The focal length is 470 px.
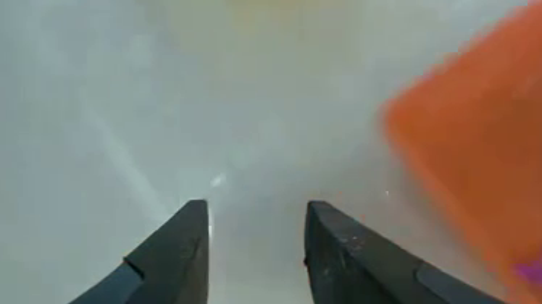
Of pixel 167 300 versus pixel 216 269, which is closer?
pixel 167 300

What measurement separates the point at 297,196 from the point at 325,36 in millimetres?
71

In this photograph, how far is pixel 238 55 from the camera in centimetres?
21.3

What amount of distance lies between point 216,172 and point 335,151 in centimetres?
5.2

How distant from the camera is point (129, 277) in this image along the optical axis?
2.70 inches

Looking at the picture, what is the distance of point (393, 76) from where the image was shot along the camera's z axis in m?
0.205

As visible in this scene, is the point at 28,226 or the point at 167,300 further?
the point at 28,226

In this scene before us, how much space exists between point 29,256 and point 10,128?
6.4cm

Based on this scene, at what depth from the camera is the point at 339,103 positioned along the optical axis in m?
0.207

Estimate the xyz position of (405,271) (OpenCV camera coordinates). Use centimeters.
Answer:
(2.0, 1.9, 7.5)

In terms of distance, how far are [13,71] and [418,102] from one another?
0.621 feet

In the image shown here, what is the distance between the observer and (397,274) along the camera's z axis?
7.4 centimetres

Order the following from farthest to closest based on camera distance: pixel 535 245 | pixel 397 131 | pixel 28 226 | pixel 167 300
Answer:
pixel 28 226, pixel 535 245, pixel 397 131, pixel 167 300

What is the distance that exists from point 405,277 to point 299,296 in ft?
0.443

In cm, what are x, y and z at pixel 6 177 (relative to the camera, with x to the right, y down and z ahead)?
(-12.9, 1.2, 21.8)

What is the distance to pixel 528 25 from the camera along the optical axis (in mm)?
153

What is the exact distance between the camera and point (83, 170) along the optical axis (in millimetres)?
215

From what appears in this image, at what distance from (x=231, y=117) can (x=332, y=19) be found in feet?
0.203

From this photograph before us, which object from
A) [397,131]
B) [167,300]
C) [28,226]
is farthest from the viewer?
[28,226]

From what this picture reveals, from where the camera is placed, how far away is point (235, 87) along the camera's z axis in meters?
0.212

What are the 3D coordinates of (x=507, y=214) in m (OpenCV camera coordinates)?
(0.091, 0.024, 0.192)

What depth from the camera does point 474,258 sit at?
196 millimetres
